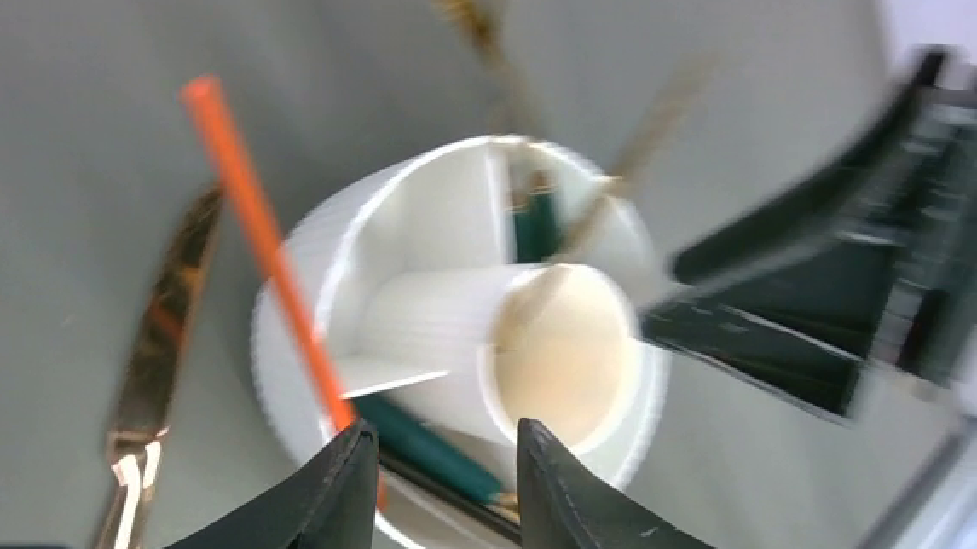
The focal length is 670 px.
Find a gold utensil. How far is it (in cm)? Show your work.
Pixel: (142, 413)
Edge pixels: (126, 370), (175, 382)
Size in pixels = √((175 - 126)² + (382 - 370)²) = 50 px
Real size ≈ 1.9 cm
Depth = focal length · real size / size in pixels = 670 · 1.9 / 50 = 25.5 cm
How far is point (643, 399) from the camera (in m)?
0.266
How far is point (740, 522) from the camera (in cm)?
45.9
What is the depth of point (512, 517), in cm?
23.6
